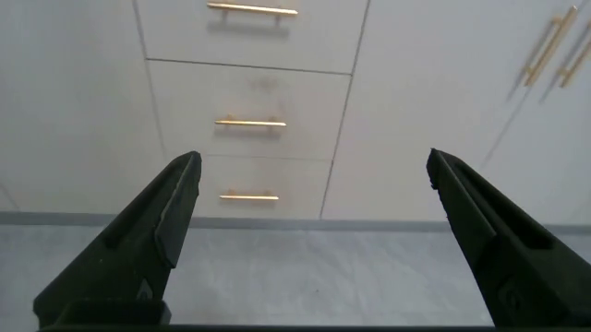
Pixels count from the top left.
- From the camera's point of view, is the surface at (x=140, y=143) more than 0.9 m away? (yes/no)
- no
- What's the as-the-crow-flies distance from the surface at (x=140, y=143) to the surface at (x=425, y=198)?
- approximately 0.801 m
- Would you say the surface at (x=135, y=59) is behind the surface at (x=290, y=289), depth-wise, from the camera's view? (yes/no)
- no
